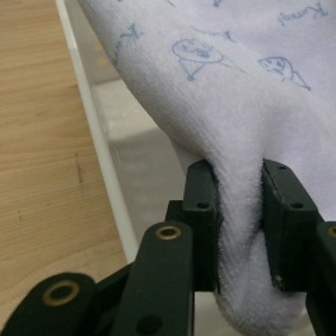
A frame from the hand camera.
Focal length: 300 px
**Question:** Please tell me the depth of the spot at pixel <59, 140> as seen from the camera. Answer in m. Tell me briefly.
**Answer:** 0.262 metres.

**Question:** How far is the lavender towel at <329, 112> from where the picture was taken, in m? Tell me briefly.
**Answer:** I'd estimate 0.145 metres.

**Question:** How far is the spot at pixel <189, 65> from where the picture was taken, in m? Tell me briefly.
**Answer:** 0.099 metres from the camera.

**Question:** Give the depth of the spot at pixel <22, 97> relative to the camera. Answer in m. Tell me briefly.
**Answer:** About 0.293 metres.

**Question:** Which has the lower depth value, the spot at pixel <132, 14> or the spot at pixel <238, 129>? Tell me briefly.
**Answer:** The spot at pixel <238, 129> sits closer.

